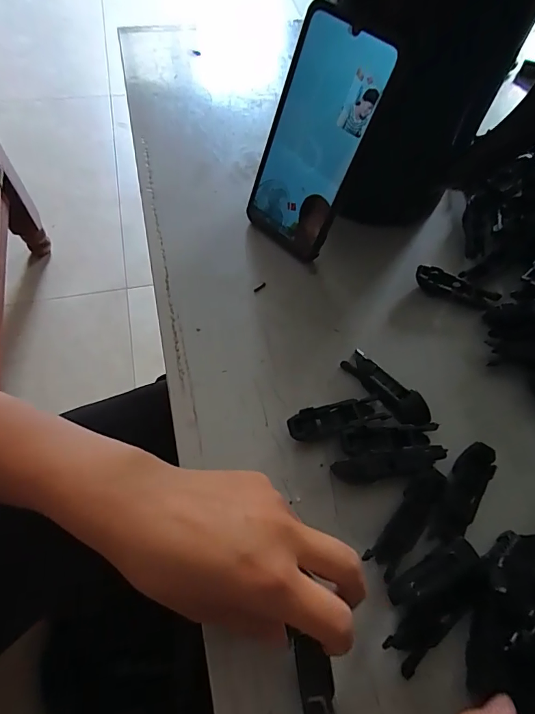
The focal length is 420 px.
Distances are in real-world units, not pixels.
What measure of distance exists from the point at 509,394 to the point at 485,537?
0.110 metres

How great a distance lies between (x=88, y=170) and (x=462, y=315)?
48.48 inches

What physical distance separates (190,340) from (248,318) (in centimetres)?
4.9

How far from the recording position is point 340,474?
27.5 centimetres

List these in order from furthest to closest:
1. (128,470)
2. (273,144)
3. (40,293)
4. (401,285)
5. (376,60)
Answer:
(40,293) → (401,285) → (273,144) → (376,60) → (128,470)

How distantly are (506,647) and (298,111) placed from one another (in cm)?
35.1

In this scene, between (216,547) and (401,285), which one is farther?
(401,285)

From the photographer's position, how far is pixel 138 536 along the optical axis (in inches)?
7.83

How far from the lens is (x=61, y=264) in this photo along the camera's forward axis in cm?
107.5

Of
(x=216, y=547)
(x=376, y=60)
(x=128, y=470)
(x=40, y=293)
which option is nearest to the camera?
(x=216, y=547)

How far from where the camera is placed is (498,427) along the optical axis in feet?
1.010

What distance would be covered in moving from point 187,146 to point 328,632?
0.427 metres

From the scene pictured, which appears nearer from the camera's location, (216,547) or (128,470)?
(216,547)

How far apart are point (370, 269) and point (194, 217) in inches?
6.70

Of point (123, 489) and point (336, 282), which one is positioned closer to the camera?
point (123, 489)

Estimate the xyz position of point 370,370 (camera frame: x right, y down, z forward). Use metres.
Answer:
(0.076, 0.009, 0.311)

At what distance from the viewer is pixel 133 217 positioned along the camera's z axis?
3.645 feet

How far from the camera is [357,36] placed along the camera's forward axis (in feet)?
0.818

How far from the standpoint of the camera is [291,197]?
340 mm

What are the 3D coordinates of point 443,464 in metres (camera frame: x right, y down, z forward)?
(0.115, 0.069, 0.276)

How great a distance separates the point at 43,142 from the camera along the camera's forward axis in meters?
1.286

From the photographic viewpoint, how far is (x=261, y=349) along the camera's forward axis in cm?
32.7

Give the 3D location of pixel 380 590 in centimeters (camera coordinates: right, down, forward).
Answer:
(6.6, 13.7, 25.5)
